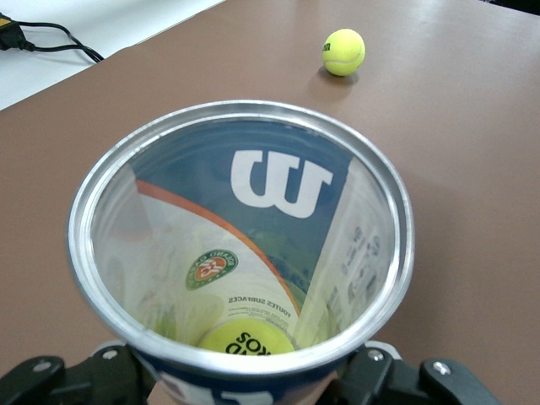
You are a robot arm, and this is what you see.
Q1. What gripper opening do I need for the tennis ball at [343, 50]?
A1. 63 millimeters.

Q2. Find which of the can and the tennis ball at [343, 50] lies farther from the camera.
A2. The tennis ball.

